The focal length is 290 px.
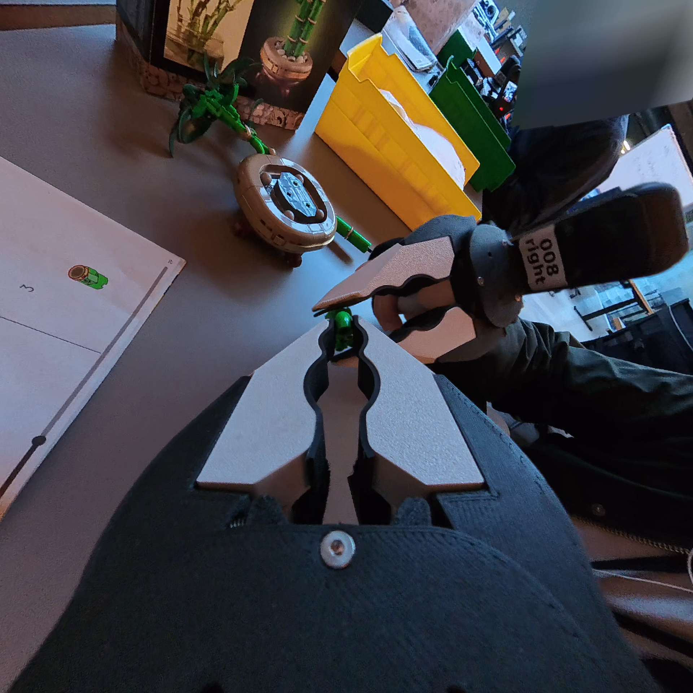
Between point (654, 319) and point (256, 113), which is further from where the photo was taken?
point (654, 319)

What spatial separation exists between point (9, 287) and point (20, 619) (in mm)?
167

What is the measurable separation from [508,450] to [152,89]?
0.406 metres

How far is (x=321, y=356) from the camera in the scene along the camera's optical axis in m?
0.106

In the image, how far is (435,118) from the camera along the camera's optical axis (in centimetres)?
53.5

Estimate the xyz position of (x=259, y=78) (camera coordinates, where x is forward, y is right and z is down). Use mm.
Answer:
(314, -94, -290)

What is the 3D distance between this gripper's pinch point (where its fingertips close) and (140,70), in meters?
0.325

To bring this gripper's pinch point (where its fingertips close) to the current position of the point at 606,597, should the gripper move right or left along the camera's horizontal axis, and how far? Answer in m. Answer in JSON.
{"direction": "right", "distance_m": 0.257}

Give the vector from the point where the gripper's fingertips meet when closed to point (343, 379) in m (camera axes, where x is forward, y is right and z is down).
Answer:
(0.144, -0.003, 0.048)

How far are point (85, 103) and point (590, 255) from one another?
0.387 m

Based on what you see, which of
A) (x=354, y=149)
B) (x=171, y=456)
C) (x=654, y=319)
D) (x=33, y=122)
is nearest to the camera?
(x=171, y=456)

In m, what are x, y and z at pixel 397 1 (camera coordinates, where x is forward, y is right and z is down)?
(0.891, 0.158, -1.058)

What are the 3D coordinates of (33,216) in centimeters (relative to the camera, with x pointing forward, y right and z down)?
(18.7, -20.1, -8.4)

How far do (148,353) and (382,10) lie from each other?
101.8 centimetres

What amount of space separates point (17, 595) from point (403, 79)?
73.1 cm

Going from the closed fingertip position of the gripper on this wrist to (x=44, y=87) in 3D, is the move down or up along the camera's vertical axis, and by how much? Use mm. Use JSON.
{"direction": "up", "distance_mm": 183}

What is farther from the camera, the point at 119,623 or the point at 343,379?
the point at 343,379

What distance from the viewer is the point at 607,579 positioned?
29.4 centimetres

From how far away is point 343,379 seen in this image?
0.296m

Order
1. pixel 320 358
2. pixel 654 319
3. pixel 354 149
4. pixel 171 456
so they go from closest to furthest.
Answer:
pixel 171 456 → pixel 320 358 → pixel 354 149 → pixel 654 319

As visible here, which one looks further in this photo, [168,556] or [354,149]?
[354,149]

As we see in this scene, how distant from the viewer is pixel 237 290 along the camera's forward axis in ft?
0.850

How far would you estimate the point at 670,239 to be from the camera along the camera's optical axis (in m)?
0.137

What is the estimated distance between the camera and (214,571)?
0.156ft

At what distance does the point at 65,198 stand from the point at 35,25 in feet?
0.559

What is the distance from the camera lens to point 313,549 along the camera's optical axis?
0.050m

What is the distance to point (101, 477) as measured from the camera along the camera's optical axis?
16.3cm
